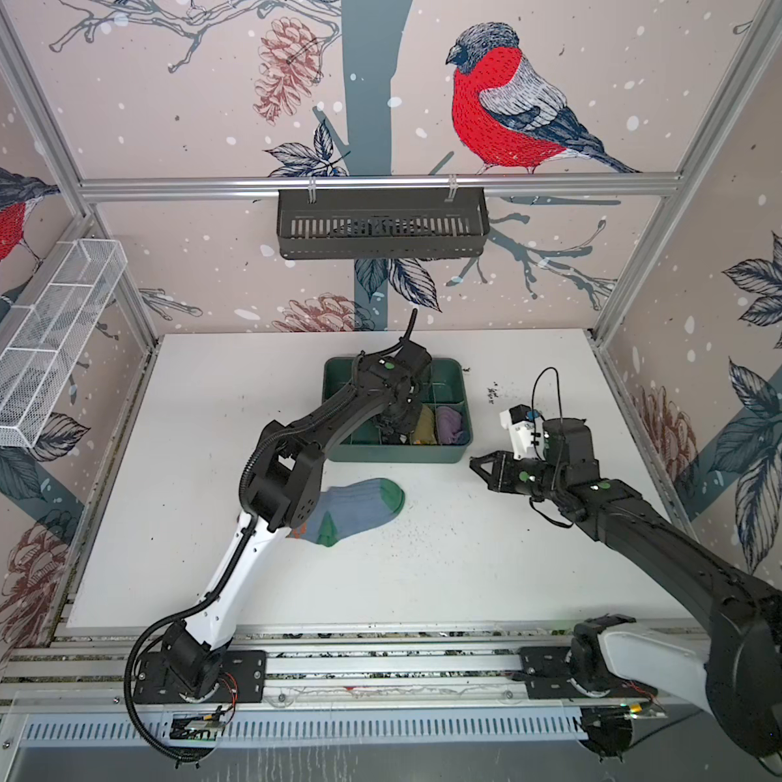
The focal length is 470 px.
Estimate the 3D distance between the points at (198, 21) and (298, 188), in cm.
30.2
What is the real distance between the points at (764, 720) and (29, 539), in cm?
99.9
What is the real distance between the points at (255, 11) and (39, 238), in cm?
54.3
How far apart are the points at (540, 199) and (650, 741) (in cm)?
95.7
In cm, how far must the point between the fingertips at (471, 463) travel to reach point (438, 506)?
13.1
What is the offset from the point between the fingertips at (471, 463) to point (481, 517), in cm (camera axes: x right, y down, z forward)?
3.4, 11.5, 6.0
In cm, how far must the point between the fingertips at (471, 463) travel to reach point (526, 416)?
13.8
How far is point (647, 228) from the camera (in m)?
1.02
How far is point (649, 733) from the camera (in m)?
0.69
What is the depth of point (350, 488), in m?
0.95
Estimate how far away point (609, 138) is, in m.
0.90
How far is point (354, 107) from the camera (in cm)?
86.5
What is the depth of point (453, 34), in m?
0.79
